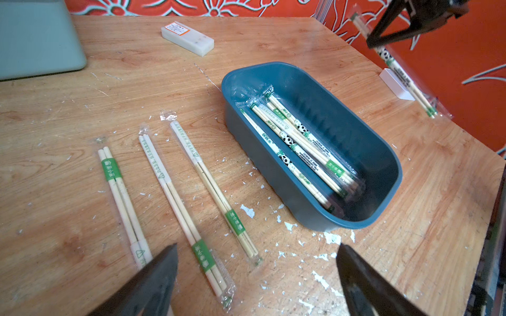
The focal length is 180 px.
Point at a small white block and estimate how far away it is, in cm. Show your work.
Position in the image: (176, 32)
Endpoints: (164, 26), (211, 49)
Size in pixels = sqrt((211 - 164)**2 + (49 - 26)**2) = 52 px
Actual size ~ 10.3 cm
Depth = focal length * actual size / size in pixels = 180 * 10.3 / 52 = 35.7 cm
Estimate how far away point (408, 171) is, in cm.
33.0
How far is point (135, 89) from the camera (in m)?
0.28
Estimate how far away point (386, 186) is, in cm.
21.6
